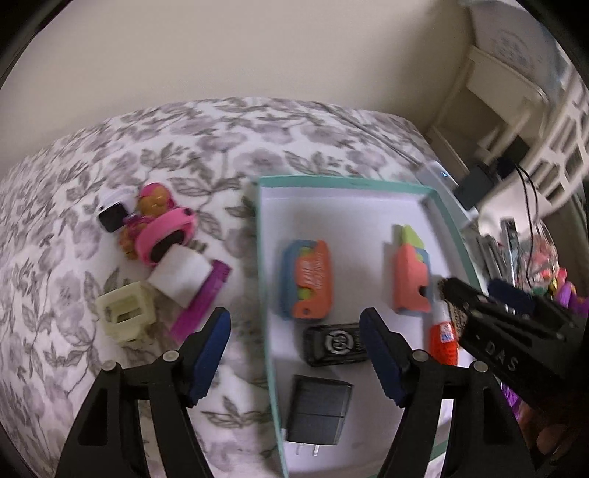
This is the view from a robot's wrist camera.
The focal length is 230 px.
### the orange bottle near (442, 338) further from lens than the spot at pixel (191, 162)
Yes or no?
No.

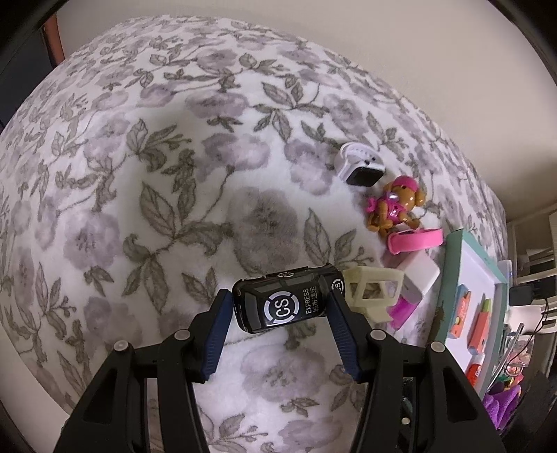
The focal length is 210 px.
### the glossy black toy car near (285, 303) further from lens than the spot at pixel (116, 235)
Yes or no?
No.

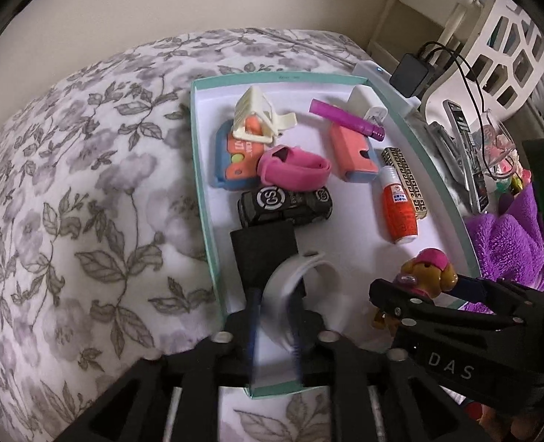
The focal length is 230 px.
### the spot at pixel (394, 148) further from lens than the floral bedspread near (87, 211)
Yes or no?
Yes.

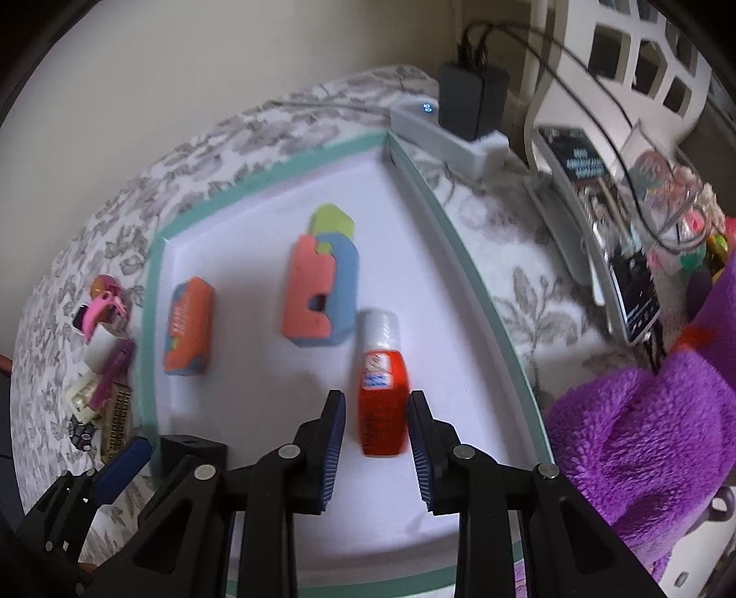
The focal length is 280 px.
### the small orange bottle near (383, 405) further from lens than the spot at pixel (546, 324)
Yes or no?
No.

